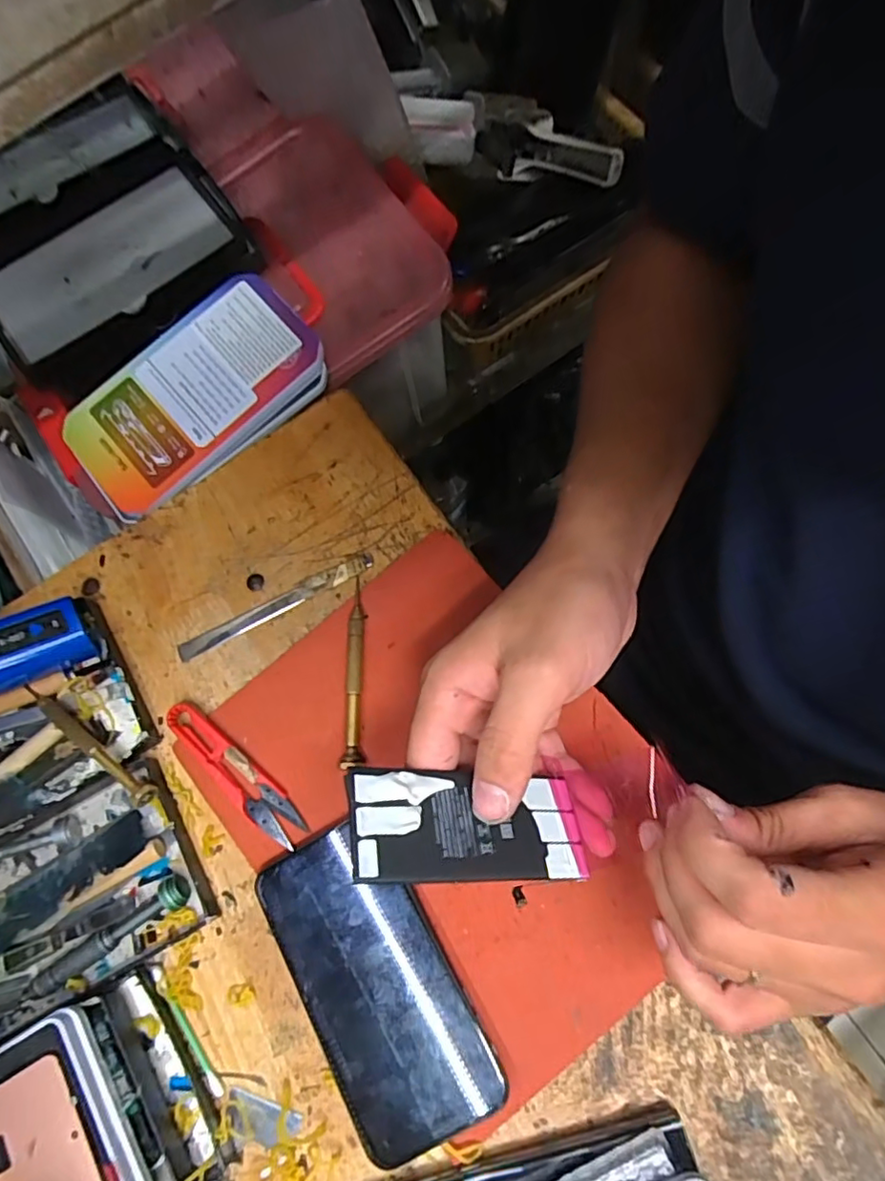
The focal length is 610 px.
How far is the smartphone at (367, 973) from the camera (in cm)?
29.9
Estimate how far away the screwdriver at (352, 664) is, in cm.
33.9
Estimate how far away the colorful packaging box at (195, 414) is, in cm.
42.5
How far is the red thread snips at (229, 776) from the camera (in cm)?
33.5
